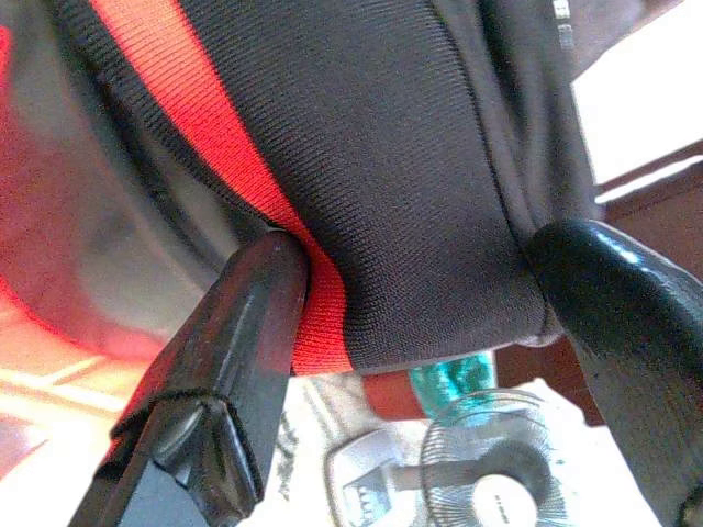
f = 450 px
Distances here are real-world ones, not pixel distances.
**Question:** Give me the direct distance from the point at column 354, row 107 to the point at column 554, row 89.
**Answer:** Going straight from the point at column 354, row 107 to the point at column 554, row 89 covers 0.059 m.

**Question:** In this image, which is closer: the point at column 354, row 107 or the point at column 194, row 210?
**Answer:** Comparing how far the point at column 354, row 107 and the point at column 194, row 210 are from the camera, the nearer is the point at column 354, row 107.

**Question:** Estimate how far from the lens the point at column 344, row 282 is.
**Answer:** The depth of the point at column 344, row 282 is 0.095 m.

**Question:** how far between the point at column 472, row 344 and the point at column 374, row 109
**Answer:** Measured point to point, the point at column 472, row 344 and the point at column 374, row 109 are 0.056 m apart.

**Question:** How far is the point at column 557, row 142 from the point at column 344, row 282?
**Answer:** Taking depth into account, the point at column 557, row 142 and the point at column 344, row 282 are 0.069 m apart.

